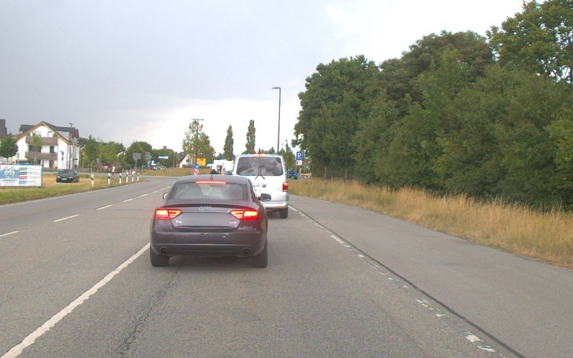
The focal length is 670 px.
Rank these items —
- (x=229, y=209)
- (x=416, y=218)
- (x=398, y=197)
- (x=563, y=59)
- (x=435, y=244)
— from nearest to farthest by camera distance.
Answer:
(x=229, y=209), (x=435, y=244), (x=416, y=218), (x=398, y=197), (x=563, y=59)

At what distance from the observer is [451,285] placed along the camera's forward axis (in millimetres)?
9280

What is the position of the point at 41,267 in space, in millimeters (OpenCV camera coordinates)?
(-3783, 1297, 10241)

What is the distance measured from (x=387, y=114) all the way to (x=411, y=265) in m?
38.0

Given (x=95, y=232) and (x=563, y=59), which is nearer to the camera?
(x=95, y=232)

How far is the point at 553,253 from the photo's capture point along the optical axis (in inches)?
557

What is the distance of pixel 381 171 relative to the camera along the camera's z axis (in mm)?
40603

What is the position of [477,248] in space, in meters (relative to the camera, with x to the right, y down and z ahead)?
(4.26, 1.47, 15.07)

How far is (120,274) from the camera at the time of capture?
31.5ft

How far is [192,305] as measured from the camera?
24.7 feet

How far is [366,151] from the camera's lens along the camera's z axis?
1828 inches

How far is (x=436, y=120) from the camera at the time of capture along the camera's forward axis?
3409 cm

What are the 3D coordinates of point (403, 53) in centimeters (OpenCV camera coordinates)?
(1108, -1136, 6348)

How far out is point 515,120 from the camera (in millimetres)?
26545

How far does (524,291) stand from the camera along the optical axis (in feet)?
30.3

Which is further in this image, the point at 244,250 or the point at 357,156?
the point at 357,156

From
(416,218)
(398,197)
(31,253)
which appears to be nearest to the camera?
(31,253)

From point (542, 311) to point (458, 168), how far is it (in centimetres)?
2415

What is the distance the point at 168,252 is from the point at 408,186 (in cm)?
2877

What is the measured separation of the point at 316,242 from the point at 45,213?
12071mm

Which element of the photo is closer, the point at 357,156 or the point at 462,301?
the point at 462,301

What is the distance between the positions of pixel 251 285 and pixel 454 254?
19.6 ft

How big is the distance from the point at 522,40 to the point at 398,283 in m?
32.4
